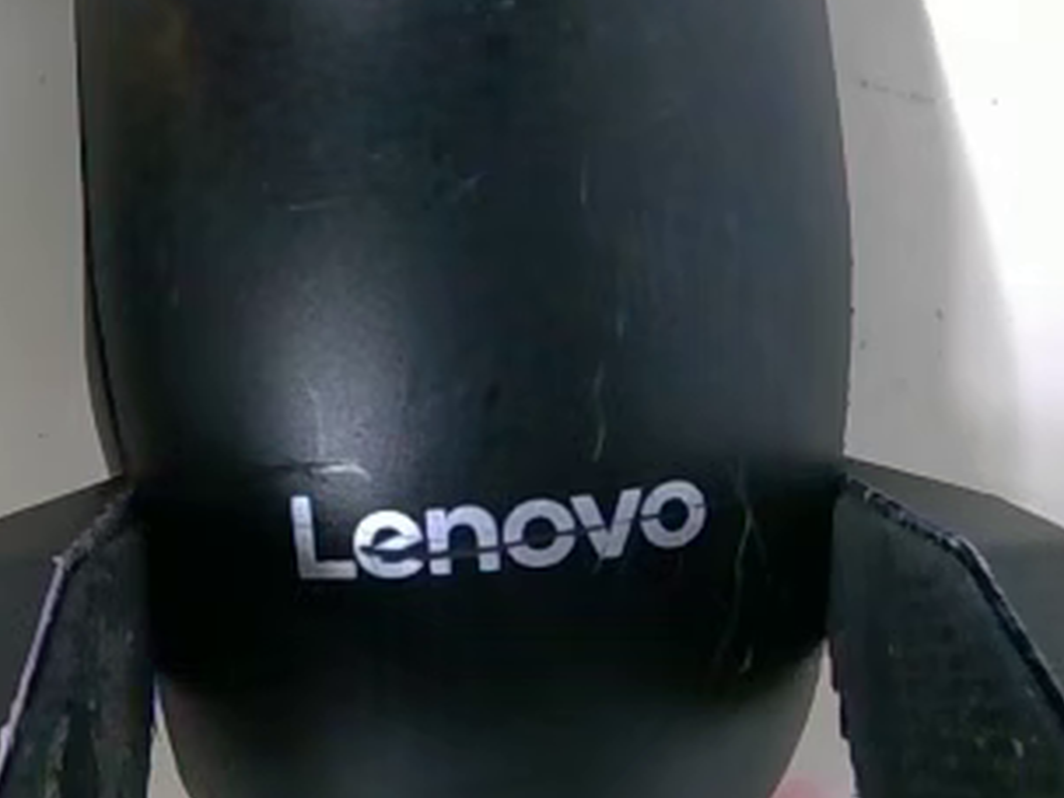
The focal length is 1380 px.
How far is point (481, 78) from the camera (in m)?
0.089
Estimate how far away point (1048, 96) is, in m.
0.123
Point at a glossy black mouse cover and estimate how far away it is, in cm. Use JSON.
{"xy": [467, 162], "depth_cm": 8.8}
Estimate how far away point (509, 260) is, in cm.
8.6
